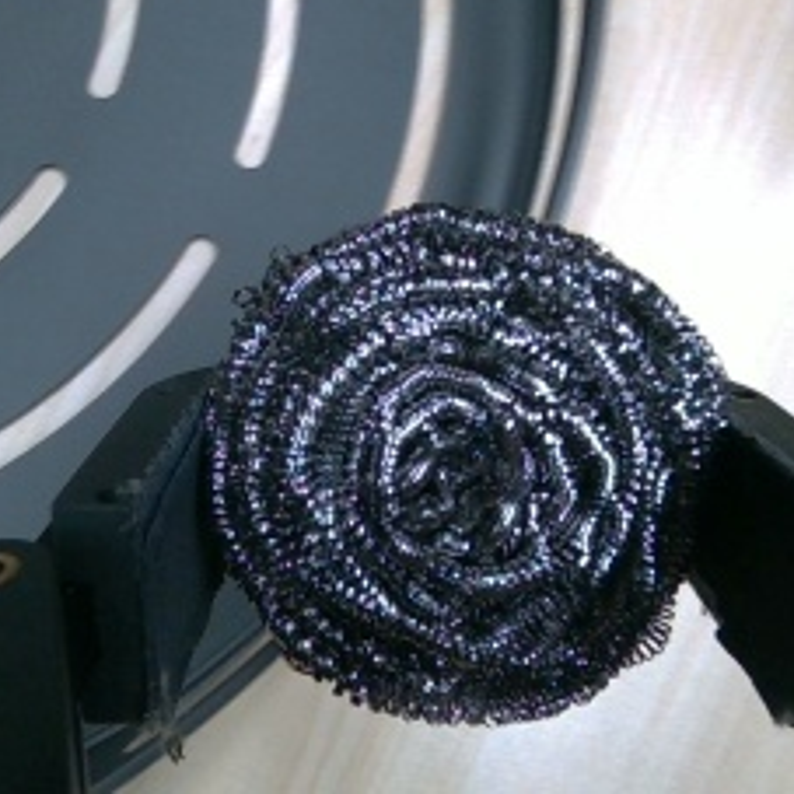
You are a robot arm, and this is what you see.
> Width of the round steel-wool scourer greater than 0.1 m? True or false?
false
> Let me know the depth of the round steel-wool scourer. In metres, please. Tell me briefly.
0.078 m, roughly.
